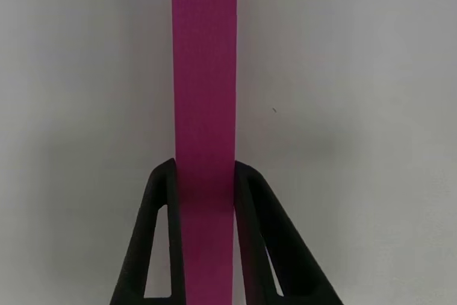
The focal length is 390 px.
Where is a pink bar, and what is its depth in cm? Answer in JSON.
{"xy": [205, 97], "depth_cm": 10.7}
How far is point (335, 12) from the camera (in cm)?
12.8
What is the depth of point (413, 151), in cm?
13.3
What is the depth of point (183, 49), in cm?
10.3
